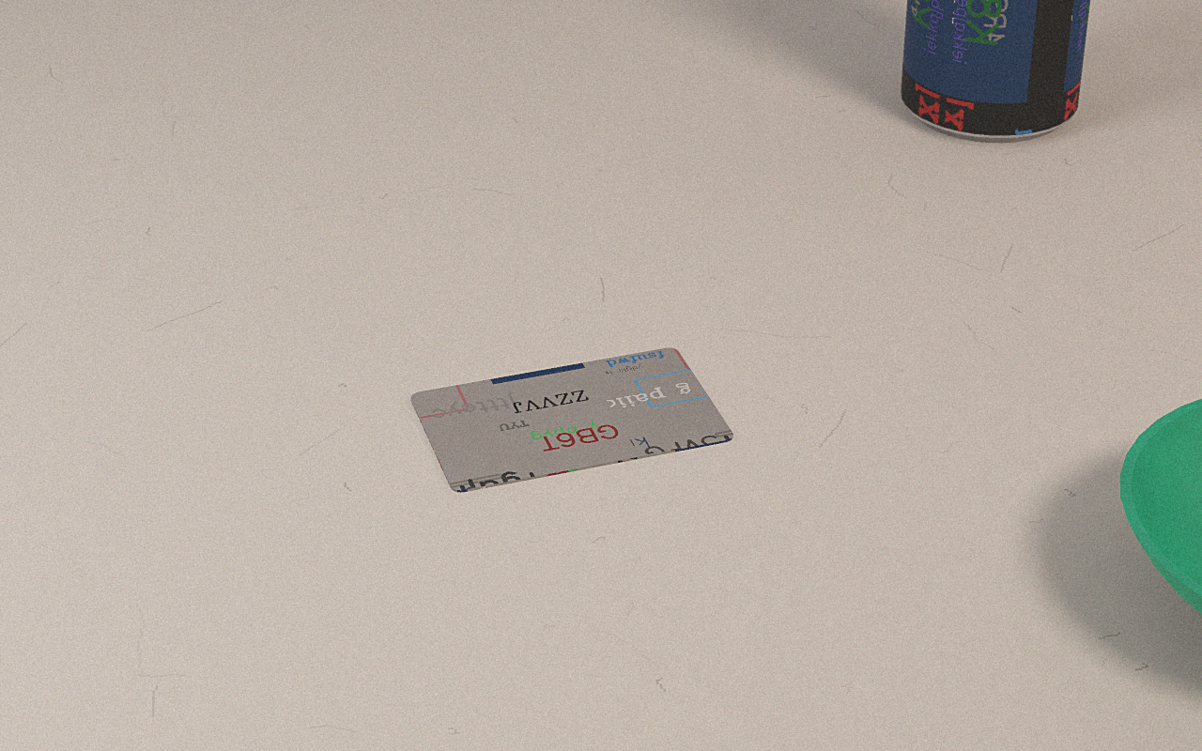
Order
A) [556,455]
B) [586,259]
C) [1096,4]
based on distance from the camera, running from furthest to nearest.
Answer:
[1096,4] > [586,259] > [556,455]

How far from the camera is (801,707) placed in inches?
21.95

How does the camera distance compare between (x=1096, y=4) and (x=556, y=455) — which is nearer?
(x=556, y=455)

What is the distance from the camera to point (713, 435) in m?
0.66

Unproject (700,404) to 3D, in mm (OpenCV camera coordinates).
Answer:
(30, 9, 672)

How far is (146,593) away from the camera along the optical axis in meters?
0.60

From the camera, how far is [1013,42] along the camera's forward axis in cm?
79.2

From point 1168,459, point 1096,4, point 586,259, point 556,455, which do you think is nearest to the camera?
point 1168,459

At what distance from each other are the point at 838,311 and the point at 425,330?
0.435 feet

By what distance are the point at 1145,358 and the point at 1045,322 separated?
1.37 inches

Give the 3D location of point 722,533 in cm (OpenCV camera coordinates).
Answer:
(3.4, 4.4, 61.9)

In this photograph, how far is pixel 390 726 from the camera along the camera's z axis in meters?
0.55

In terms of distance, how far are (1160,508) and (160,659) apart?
26.7cm

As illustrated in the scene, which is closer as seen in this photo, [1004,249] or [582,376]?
[582,376]

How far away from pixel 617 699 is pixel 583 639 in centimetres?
2.5

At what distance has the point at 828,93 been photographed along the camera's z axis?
855 mm

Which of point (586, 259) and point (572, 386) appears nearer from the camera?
point (572, 386)

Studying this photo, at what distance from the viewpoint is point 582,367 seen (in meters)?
0.69

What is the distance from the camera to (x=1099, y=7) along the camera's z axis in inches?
36.27

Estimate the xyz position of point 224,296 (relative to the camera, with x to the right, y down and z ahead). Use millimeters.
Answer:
(-123, -26, 730)

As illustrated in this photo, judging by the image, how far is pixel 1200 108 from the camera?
84.1cm

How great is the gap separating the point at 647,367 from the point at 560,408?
0.115 ft

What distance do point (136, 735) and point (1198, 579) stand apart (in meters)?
0.28
